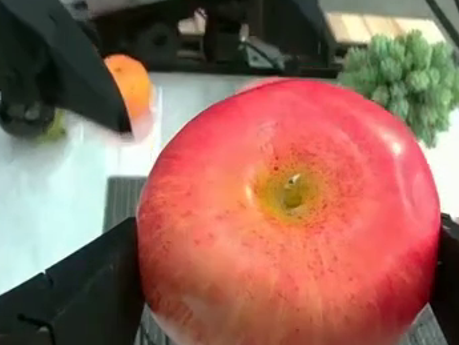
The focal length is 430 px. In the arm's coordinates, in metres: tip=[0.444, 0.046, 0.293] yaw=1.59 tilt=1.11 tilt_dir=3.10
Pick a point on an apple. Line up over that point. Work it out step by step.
Apple: pixel (290, 203)
Where the gripper would land: (296, 238)
Gap right in the image ≈ -0.006 m
Gap up in the image ≈ -0.008 m (measured parallel to the ground, though from here the point appears above the landing spot)
Image right, in the arm's axes = (cos(yaw), sin(yaw)) = (cos(1.59), sin(1.59)) = (-0.019, 1.000)
Image up, in the arm's axes = (-sin(yaw), cos(yaw)) = (-1.000, -0.019)
Move = gap right × image right + gap up × image up = -0.006 × (-0.019, 1.000) + (-0.008) × (-1.000, -0.019) = (0.008, -0.006) m
Target = tip + move = (0.444, 0.046) + (0.008, -0.006) = (0.452, 0.040) m
Length of the move = √(0.008² + (-0.006)²) = 0.010 m
Lined up before the move (within 0.02 m)? 0.010 < 0.02, so yes
